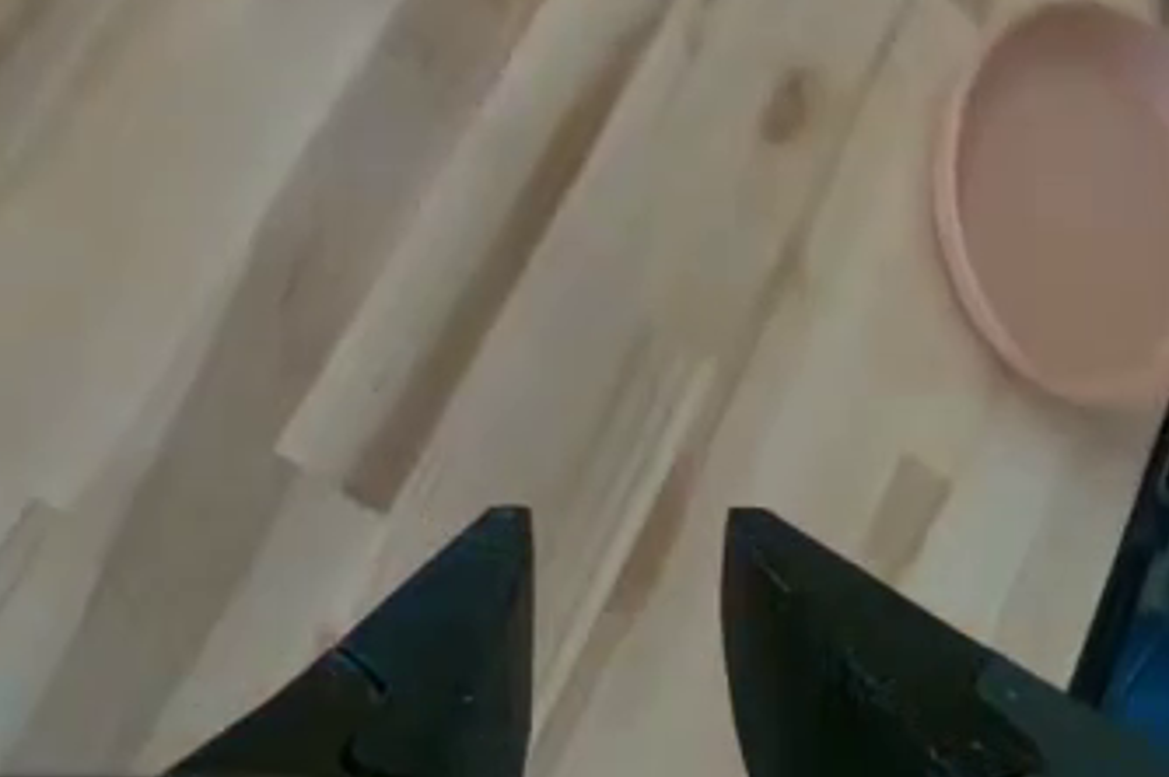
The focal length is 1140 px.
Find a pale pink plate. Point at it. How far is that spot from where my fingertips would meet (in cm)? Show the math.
Where the fingertips would meet: pixel (644, 562), depth: about 11.0 cm
Pale pink plate: pixel (1086, 183), depth: about 53.4 cm
Ahead = object depth - fingertip depth = 53.4 - 11.0 = 42.4 cm
Right of the fingertips: about 24.9 cm
Down from the fingertips: about -10.4 cm
Distance = sqrt(ahead^2 + right^2 + down^2) = sqrt(42.4^2 + 24.9^2 + (-10.4)^2) = 50.3 cm
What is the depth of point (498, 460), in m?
0.401
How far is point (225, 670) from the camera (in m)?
0.359
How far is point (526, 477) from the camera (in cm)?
40.5
